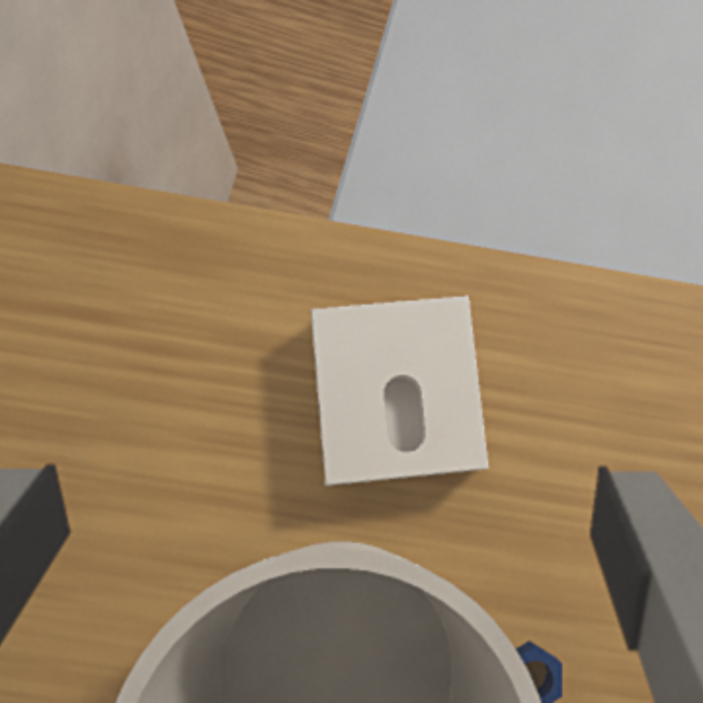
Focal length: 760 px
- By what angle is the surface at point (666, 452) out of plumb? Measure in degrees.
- 90 deg
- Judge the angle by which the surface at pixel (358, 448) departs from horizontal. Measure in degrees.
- 0 deg
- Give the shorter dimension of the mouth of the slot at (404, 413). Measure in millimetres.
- 13mm
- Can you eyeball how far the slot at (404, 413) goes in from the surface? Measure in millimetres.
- 11mm
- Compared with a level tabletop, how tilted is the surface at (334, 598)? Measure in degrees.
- 0 deg
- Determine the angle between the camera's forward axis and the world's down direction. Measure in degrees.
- 9 deg
